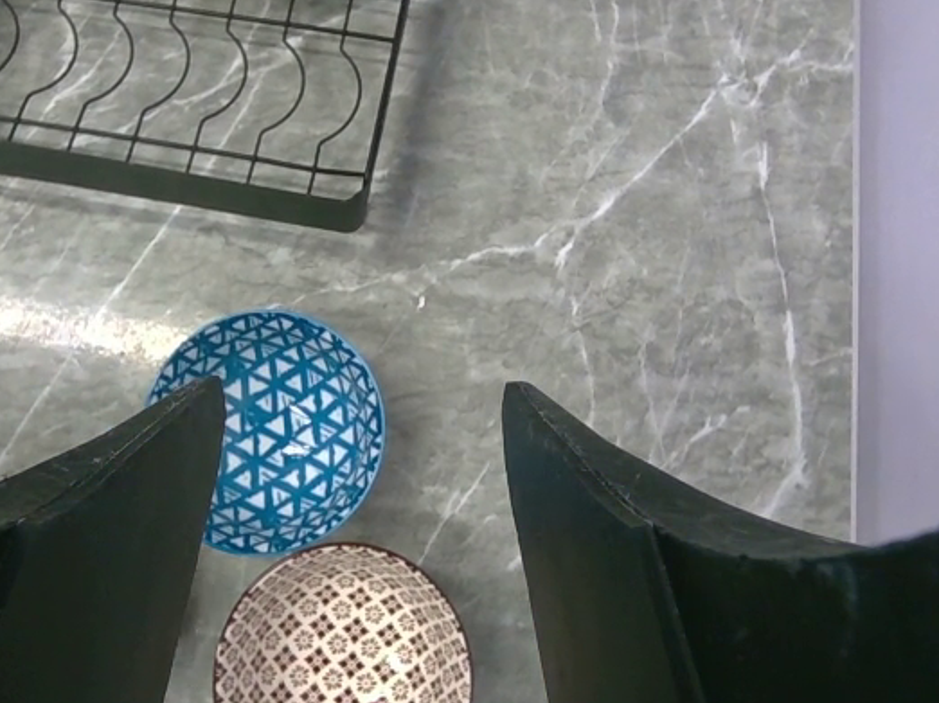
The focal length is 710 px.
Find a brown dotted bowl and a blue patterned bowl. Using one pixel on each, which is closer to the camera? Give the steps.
Brown dotted bowl: pixel (344, 649), depth ≈ 34.3 cm
Blue patterned bowl: pixel (304, 437), depth ≈ 38.7 cm
Compare the depths: 34.3 < 38.7
Answer: brown dotted bowl
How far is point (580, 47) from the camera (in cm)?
45.9
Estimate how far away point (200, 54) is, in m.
0.446
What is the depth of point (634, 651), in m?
0.069
